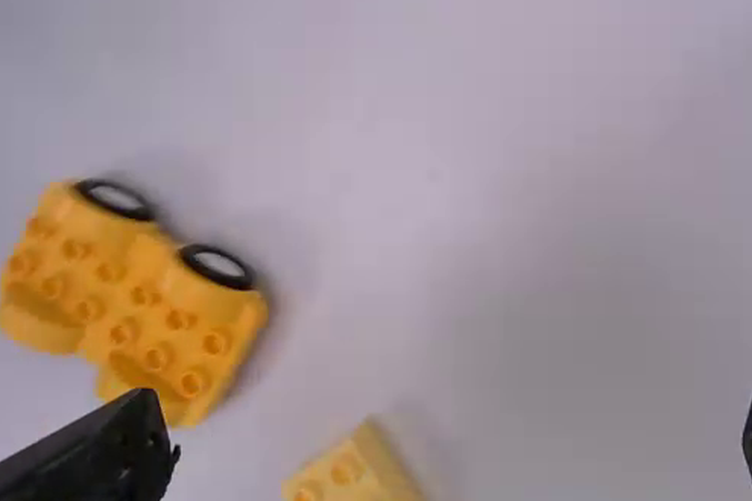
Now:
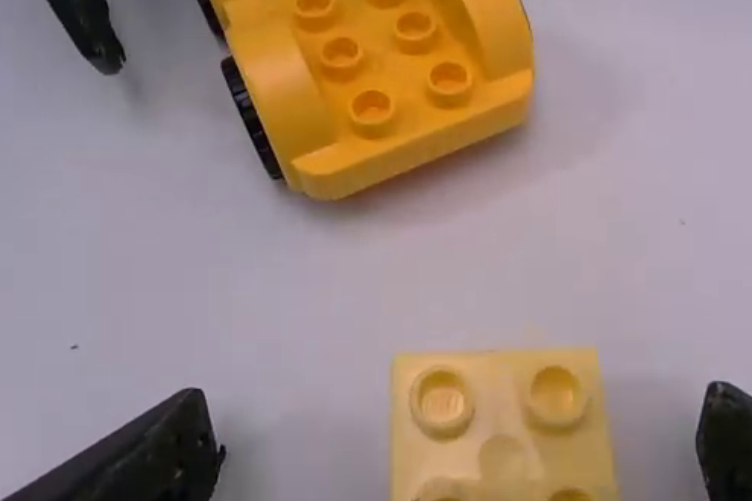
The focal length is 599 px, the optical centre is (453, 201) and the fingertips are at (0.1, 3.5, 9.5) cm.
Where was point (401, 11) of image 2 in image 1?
[164, 314]
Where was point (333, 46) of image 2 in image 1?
[149, 362]
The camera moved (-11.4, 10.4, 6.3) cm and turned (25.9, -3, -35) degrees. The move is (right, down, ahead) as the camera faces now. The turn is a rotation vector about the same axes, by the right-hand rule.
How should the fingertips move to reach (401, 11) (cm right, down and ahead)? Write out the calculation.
Match in image 1: (164, 314)
Lens distortion: small
Without the rotation = (164, 314) rotated by (-25.9, 3, 35) degrees = (68, 398)
Parallax in y = 398 - 11 = 387 px
Pixels from centre = 398 - 201 = 197 px
Depth = (focal length * move down - pixels from centre * move ahead) / parallax = (599 * 10.4 - 197 * 6.3) / 387 = (6229.6 - 1241.1) / 387 = 4988.5 / 387 = 12.9 cm
Right of the camera = (x - centre x) * depth / focal length = (401 - 453) * 12.9 / 599 = -1.1 cm
Down from the camera = (y - centre y) * depth / focal length = (11 - 201) * 12.9 / 599 = -4.1 cm
Offset = (right, down, depth) - fingertips = (-1.1, -4.1, 12.9) - (0.1, 3.5, 9.5) = (-1.2, -7.6, 3.4) cm
Between the fingers? no
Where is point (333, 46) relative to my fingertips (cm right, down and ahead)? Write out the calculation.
Match in image 1: (149, 362)
Lens distortion: small
Without the rotation = (149, 362) rotated by (-25.9, 3, 35) degrees = (12, 434)
Parallax in y = 434 - 46 = 388 px
Pixels from centre = 434 - 201 = 233 px
Depth = (focal length * move down - pixels from centre * move ahead) / parallax = (599 * 10.4 - 233 * 6.3) / 388 = (6229.6 - 1467.9) / 388 = 4761.7 / 388 = 12.3 cm
Right of the camera = (x - centre x) * depth / focal length = (333 - 453) * 12.3 / 599 = -2.5 cm
Down from the camera = (y - centre y) * depth / focal length = (46 - 201) * 12.3 / 599 = -3.2 cm
Offset = (right, down, depth) - fingertips = (-2.5, -3.2, 12.3) - (0.1, 3.5, 9.5) = (-2.6, -6.7, 2.8) cm
Between the fingers? no
